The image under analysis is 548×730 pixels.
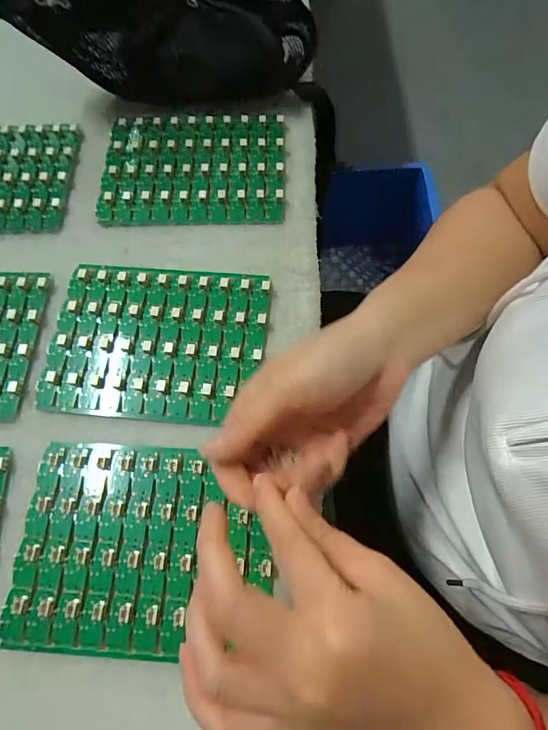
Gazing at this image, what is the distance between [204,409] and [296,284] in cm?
12.7

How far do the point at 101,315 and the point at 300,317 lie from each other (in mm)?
160

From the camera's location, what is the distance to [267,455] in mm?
268

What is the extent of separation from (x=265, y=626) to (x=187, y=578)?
0.117 metres

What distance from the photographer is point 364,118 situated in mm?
496

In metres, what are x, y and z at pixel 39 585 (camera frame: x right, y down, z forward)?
(-0.150, 0.141, 0.286)

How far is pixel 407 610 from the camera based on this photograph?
198 mm

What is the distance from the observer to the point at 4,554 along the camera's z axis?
0.297m

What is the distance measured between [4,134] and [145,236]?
189 mm

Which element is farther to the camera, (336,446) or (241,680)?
(336,446)

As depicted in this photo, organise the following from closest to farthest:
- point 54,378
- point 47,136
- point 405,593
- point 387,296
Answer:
point 405,593 < point 387,296 < point 54,378 < point 47,136

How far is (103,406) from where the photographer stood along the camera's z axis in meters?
0.329

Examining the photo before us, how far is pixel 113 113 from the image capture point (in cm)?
42.5

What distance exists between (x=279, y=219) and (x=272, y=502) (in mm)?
256

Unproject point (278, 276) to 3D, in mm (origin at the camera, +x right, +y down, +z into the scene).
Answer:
(4, -75, 368)

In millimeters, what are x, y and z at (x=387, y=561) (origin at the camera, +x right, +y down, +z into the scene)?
(55, 95, 215)

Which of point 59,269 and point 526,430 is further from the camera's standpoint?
point 59,269

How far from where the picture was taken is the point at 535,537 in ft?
0.763

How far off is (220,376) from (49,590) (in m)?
0.176

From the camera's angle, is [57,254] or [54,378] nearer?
[54,378]

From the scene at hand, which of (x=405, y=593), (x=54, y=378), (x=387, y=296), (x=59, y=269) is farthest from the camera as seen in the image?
(x=59, y=269)

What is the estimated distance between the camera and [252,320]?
348 mm

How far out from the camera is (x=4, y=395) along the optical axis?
33.0 centimetres
